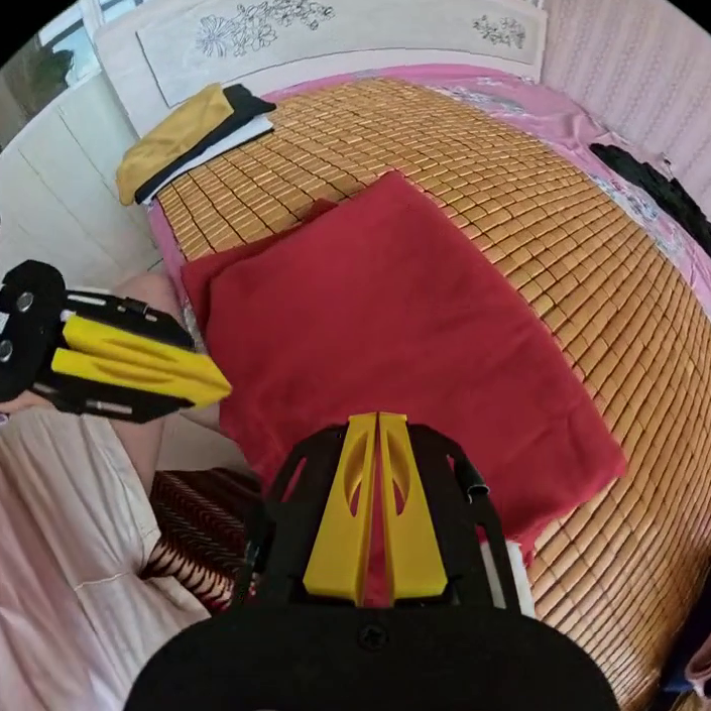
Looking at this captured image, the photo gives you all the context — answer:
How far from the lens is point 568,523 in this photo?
0.697 ft

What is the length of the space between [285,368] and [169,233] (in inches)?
14.51

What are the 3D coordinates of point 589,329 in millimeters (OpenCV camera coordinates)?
(318, -53, 311)

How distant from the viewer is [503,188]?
0.422 m

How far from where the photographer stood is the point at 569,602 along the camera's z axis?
0.171 m

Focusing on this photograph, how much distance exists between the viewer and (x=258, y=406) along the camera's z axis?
0.256m

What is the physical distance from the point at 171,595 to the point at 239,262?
37.3 cm

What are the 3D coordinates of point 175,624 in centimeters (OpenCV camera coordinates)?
(-18.2, 24.0, 15.3)

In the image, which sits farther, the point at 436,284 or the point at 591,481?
the point at 436,284

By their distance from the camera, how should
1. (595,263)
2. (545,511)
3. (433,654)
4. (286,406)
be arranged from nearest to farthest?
(433,654) → (545,511) → (286,406) → (595,263)

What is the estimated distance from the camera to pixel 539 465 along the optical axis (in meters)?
0.193

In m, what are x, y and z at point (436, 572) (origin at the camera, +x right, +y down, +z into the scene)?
(0.018, 0.049, 0.050)

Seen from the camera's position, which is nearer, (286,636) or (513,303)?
(286,636)

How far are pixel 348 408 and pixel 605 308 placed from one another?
1.347 ft

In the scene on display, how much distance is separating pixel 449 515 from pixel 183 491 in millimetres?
462

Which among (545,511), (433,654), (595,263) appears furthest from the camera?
(595,263)

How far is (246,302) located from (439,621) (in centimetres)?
30.8

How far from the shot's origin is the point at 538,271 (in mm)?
344

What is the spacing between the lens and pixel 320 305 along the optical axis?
28.4 centimetres

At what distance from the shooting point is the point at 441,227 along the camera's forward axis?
1.009 feet

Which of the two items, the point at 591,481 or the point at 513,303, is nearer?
the point at 591,481

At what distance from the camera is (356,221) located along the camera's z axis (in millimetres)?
319

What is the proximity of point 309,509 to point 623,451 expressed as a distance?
0.394 metres
